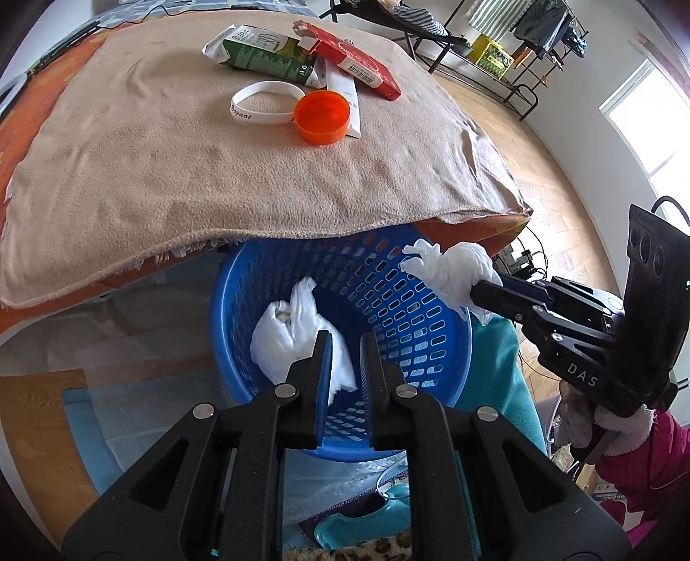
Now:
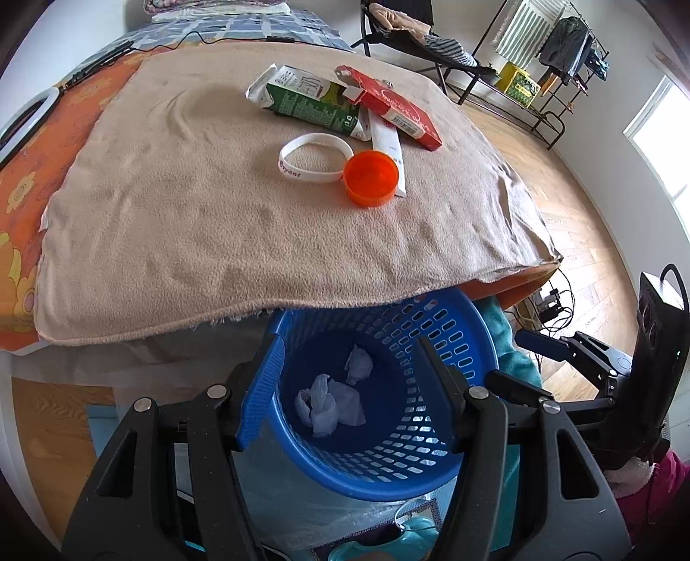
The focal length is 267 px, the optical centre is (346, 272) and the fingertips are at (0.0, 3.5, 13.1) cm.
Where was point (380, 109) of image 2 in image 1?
[335, 58]
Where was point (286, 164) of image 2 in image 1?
[238, 108]
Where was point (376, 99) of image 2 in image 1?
[331, 48]
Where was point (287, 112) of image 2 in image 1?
[243, 65]
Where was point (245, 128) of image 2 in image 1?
[201, 83]
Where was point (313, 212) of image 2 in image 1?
[262, 150]
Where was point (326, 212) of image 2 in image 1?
[276, 150]
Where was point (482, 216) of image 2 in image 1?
[444, 161]
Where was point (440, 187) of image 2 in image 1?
[398, 131]
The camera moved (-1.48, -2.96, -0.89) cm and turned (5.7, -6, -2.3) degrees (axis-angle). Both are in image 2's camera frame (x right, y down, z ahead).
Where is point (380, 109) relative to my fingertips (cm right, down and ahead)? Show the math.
Same point in image 1: (335, 58)
Lens distortion: too large to triangulate
Estimated depth ~ 24.2 cm
Right of the camera ~ 3.6 cm
Down from the camera ~ -17.2 cm
From the fingertips = (right, down, depth) - fingertips = (3.6, -17.2, 24.2) - (0.0, 3.5, 13.1) = (3.6, -20.7, 11.1) cm
Between the fingers? no
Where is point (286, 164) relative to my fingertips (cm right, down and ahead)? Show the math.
Same point in image 1: (238, 108)
Lens distortion: too large to triangulate
Estimated depth ~ 20.6 cm
Right of the camera ~ -4.9 cm
Down from the camera ~ -9.0 cm
From the fingertips = (right, down, depth) - fingertips = (-4.9, -9.0, 20.6) - (0.0, 3.5, 13.1) = (-4.9, -12.5, 7.5) cm
Between the fingers? no
